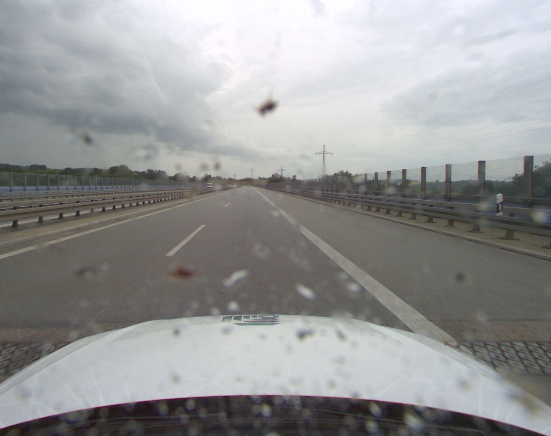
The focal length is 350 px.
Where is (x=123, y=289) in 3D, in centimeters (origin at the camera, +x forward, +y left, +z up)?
(510, 225, -102)

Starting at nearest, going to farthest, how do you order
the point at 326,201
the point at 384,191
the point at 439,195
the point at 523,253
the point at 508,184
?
the point at 523,253 → the point at 508,184 → the point at 439,195 → the point at 384,191 → the point at 326,201

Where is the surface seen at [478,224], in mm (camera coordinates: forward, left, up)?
(10881, -5849, -130)

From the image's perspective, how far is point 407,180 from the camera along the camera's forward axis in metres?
18.4

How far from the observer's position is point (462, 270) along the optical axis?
6344 millimetres

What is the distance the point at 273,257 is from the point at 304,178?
4531cm

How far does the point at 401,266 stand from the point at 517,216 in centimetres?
673

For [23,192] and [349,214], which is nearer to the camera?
[349,214]

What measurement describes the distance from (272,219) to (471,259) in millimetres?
8946

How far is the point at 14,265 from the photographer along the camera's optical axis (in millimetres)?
6386

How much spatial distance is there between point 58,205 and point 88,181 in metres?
38.2

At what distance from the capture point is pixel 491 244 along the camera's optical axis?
8.93 metres

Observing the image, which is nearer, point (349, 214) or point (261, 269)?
point (261, 269)

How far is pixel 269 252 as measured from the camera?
7.88 m

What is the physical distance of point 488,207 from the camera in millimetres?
10178

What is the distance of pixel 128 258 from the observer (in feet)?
23.8

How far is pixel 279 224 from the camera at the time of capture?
1330 centimetres

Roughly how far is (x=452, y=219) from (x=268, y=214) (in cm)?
842

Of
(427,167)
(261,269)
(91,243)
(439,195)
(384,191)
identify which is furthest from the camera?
(384,191)

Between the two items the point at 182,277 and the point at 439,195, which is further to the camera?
the point at 439,195

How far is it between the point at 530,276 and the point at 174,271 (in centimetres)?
577

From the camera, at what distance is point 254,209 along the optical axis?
69.7 feet

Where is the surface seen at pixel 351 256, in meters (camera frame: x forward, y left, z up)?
(7.56, -1.53, -0.75)
